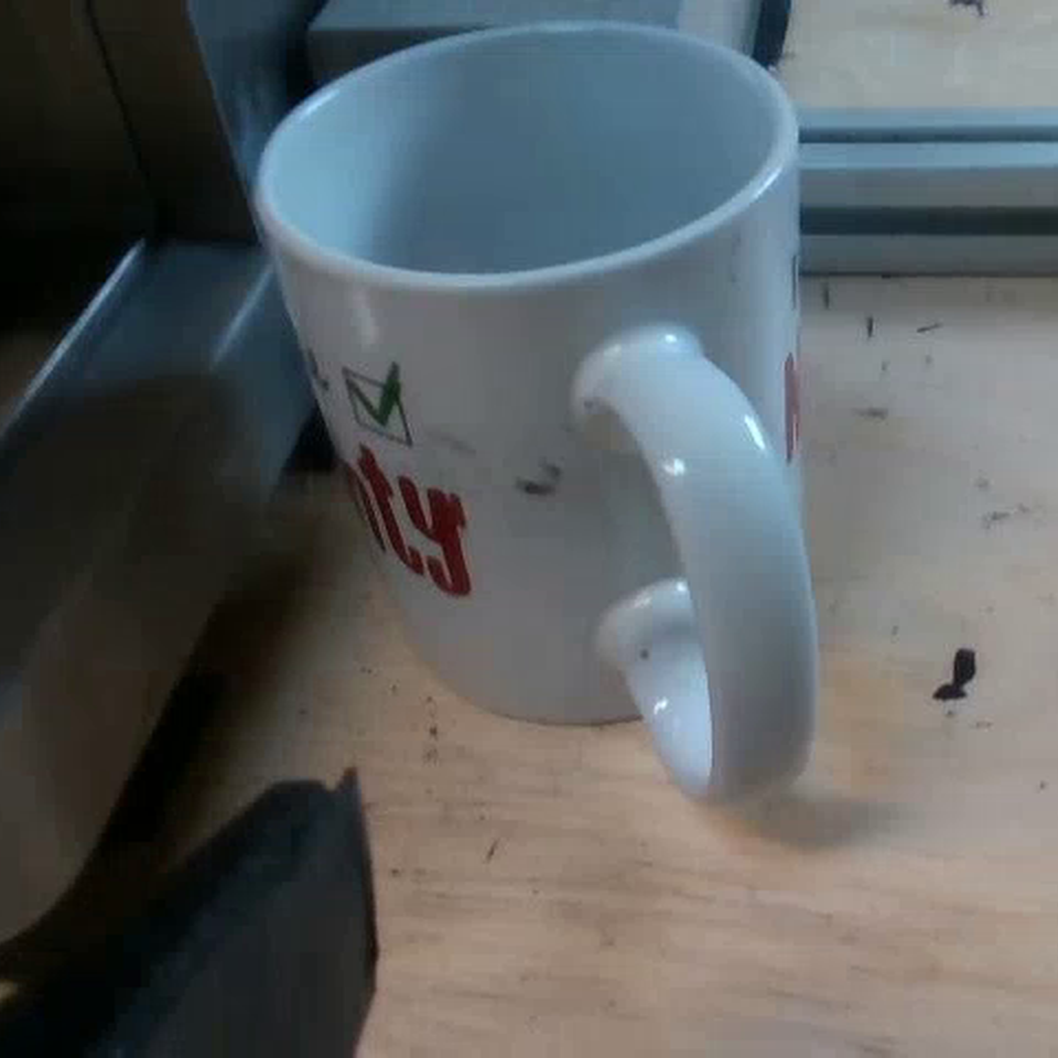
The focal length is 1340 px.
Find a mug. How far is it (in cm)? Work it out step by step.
Pixel: (472, 530)
Endpoints: (327, 421), (794, 402)
Size in the image = √((794 - 327)² + (421 - 402)²) = 467 px
Actual size ≈ 7.4 cm
Distance from the camera = focal length × actual size / size in the image = 1340 × 7.4 / 467 = 21.2 cm
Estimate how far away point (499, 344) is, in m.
0.181
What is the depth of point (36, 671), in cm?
18.7
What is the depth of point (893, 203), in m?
0.321
